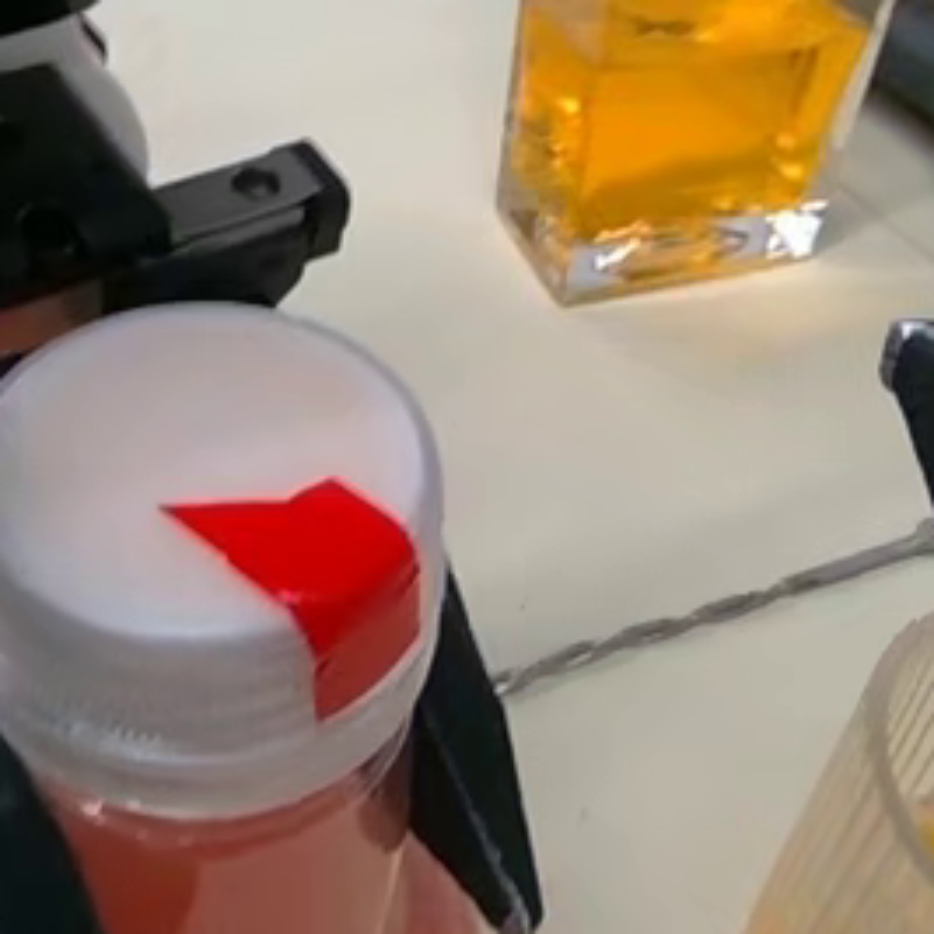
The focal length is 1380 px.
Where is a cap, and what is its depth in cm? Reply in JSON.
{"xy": [201, 515], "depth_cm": 10.9}
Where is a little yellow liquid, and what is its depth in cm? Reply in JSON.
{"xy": [932, 928], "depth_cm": 18.8}
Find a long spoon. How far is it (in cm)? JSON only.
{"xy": [704, 617], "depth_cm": 32.7}
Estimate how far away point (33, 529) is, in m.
0.108
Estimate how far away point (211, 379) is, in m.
0.123
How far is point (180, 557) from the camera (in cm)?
10.6
